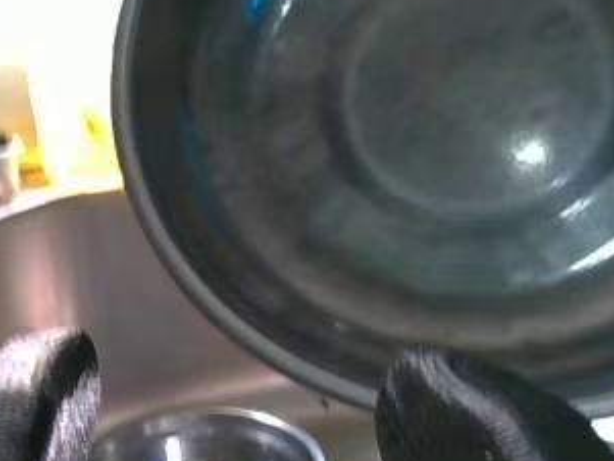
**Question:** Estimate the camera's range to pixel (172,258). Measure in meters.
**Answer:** 0.165 meters

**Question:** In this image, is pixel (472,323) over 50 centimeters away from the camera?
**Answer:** no

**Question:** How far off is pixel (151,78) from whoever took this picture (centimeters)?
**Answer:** 18.1 centimeters

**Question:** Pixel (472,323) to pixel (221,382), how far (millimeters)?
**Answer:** 479 millimeters

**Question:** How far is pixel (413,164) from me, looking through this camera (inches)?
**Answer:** 7.7 inches

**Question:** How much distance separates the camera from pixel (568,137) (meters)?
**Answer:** 0.192 meters

